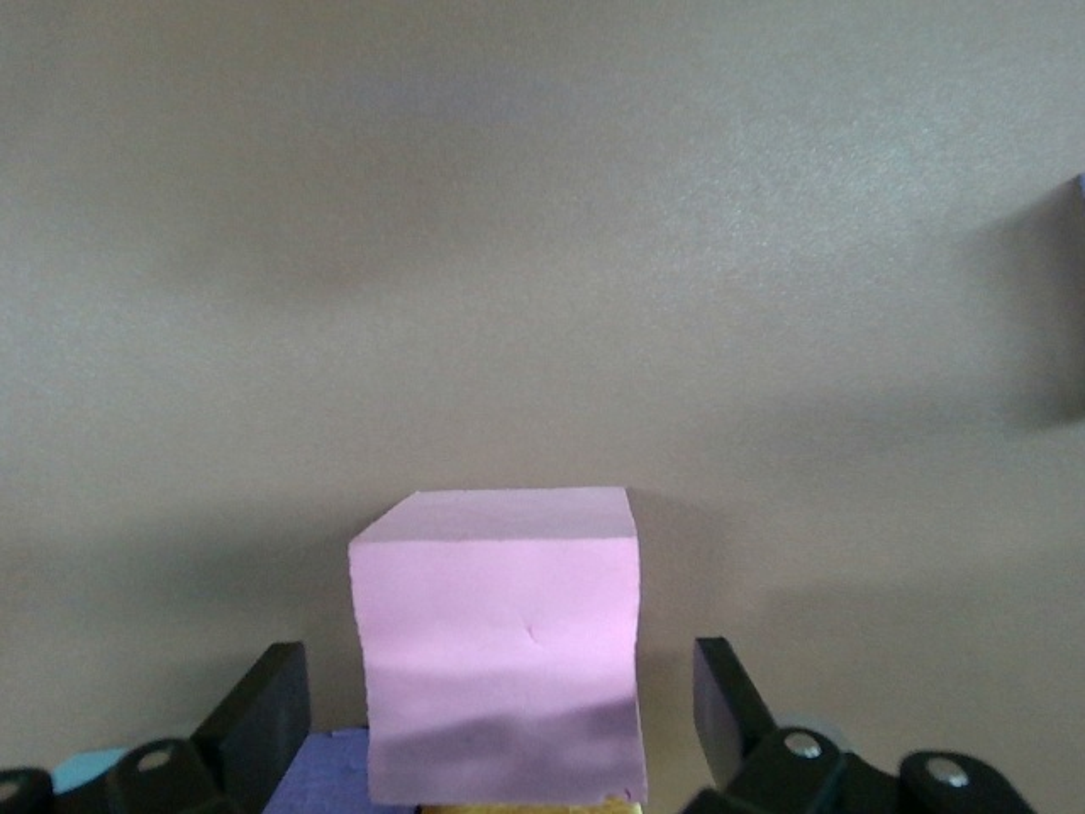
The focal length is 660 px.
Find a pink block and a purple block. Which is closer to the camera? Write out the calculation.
Pink block: pixel (499, 597), depth ≈ 13.9 cm
Purple block: pixel (326, 780), depth ≈ 19.4 cm
Compare the depths: 13.9 < 19.4
Answer: pink block
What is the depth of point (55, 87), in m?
0.200
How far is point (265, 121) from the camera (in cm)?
19.7
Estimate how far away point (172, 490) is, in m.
0.206
